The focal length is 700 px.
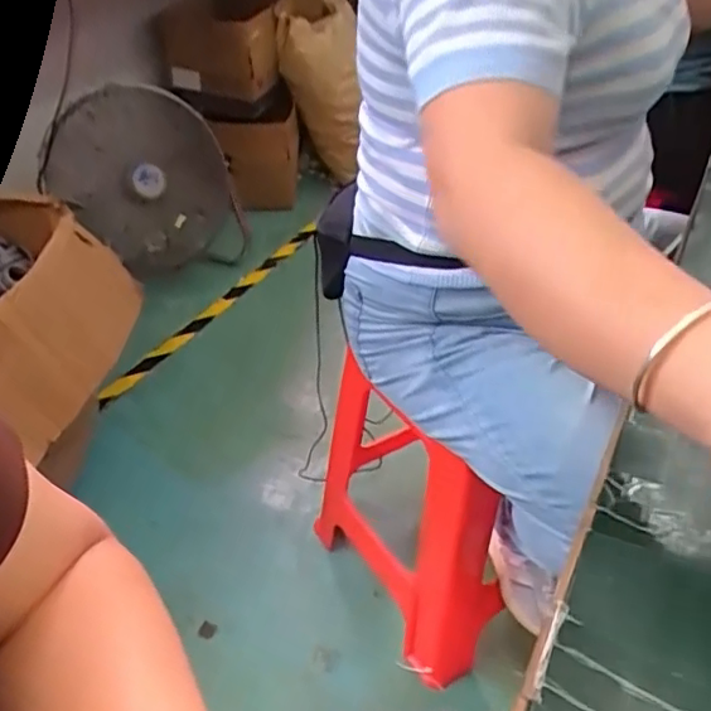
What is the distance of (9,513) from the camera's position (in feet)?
0.960

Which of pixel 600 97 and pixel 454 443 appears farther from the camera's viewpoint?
pixel 454 443

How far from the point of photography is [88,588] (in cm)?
32.6

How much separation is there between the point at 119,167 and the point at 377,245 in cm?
111.2

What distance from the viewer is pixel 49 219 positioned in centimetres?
121.8

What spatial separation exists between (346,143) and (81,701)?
5.943 ft

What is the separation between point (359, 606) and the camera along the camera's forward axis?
47.04 inches

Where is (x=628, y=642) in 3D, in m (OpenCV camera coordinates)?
(0.115, 0.121, 0.297)

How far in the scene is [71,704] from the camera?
27.0 cm

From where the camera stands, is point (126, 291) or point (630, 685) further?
point (126, 291)

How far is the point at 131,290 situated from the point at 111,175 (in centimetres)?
51.9

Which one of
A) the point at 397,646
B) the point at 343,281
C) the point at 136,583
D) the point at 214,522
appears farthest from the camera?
the point at 214,522

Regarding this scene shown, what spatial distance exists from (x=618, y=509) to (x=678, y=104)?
3.935ft

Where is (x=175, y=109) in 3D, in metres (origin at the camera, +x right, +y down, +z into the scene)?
(-0.427, -0.585, 1.671)

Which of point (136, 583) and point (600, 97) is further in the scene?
point (600, 97)

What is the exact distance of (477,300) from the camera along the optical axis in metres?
0.684

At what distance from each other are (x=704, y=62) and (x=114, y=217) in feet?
4.202

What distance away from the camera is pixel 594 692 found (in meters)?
0.280

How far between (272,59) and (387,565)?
1450 millimetres

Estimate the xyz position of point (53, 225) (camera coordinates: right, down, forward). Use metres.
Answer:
(-0.523, -0.226, 1.218)

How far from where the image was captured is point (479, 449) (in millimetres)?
690

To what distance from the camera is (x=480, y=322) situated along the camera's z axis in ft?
2.291

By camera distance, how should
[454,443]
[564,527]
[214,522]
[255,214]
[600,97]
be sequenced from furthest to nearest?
[255,214], [214,522], [454,443], [564,527], [600,97]
